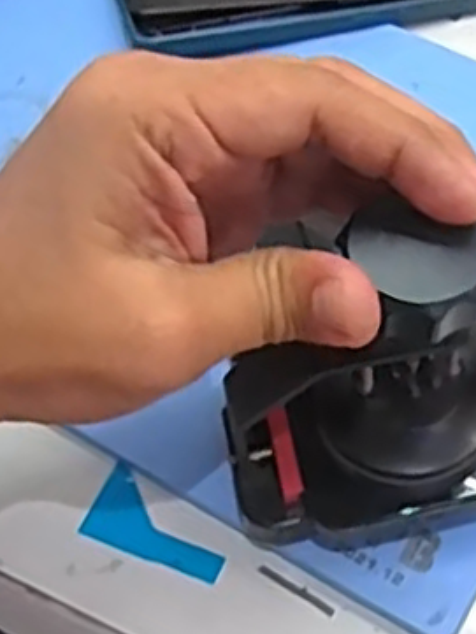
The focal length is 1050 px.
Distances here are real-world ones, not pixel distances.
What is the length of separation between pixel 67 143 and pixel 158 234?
0.029m

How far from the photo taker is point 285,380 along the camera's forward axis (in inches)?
11.63

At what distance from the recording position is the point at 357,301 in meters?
0.239

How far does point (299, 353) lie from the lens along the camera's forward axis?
0.960ft

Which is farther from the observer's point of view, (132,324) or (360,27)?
(360,27)

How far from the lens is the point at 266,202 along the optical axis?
28.4cm

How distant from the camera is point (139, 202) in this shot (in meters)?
0.243

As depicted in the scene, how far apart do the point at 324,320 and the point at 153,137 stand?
57 mm

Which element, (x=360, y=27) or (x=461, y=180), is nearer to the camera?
(x=461, y=180)

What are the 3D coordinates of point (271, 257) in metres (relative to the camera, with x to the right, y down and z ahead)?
(0.008, -0.015, 0.256)

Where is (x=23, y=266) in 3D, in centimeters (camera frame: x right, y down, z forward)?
(-4.7, -1.1, 24.2)

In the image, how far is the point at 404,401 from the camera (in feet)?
0.968

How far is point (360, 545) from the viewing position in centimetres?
32.5

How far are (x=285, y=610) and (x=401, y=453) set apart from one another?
6.4 centimetres

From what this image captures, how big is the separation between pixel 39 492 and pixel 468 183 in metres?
0.186

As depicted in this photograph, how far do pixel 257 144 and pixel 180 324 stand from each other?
0.149 ft

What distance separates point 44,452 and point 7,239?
0.131m

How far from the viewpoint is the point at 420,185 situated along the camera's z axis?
241 millimetres

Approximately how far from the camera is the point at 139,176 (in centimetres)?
23.9

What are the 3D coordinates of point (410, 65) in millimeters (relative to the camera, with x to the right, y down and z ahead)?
(72, -106, 436)
